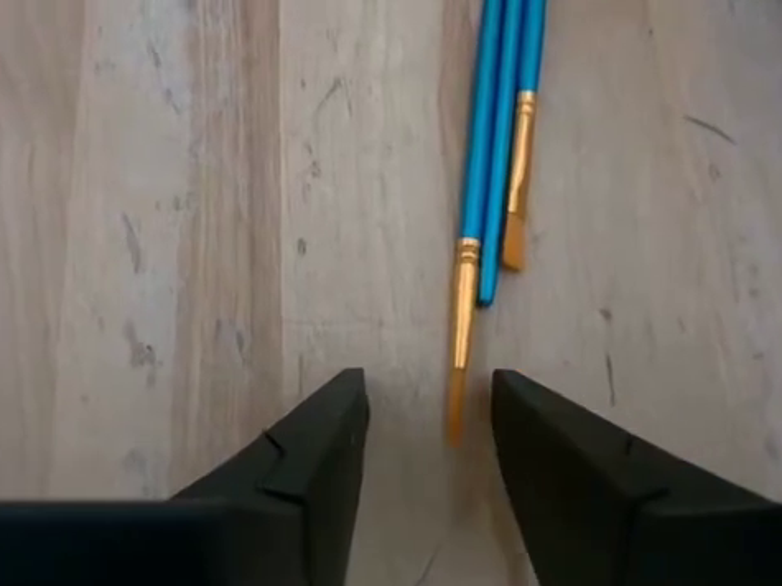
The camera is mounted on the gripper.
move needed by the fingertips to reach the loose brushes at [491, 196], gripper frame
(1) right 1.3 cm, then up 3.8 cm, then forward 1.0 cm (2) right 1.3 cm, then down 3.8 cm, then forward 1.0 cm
1
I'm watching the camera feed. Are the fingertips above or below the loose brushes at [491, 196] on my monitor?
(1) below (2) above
1
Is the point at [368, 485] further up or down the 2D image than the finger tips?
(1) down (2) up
1
